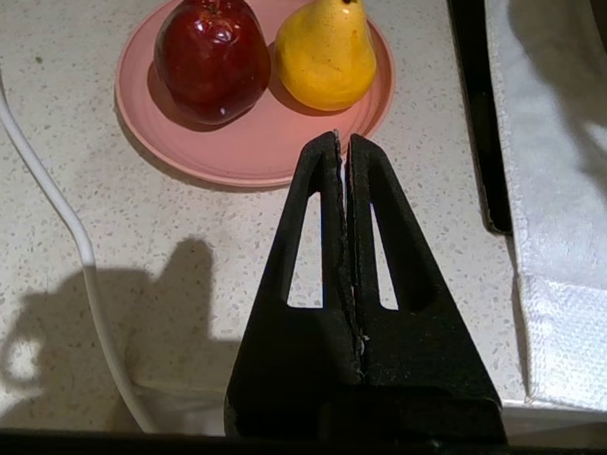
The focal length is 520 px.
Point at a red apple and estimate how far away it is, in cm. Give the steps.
Position in the image: (212, 60)
Endpoints: (180, 3), (246, 109)
Apparent size = sqrt((246 - 180)^2 + (109 - 3)^2) = 125 px
Physical size: about 7.9 cm
Depth = focal length * physical size / apparent size = 520 * 7.9 / 125 = 32.9 cm
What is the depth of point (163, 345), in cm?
29.5
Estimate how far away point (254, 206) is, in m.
0.34
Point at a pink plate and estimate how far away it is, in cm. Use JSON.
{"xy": [241, 154], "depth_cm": 35.7}
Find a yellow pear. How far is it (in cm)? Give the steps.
Position in the image: (326, 56)
Endpoints: (276, 53), (372, 44)
Apparent size = sqrt((372 - 276)^2 + (53 - 44)^2) = 96 px
Physical size: about 6.4 cm
Depth = focal length * physical size / apparent size = 520 * 6.4 / 96 = 34.7 cm
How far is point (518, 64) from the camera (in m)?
0.40
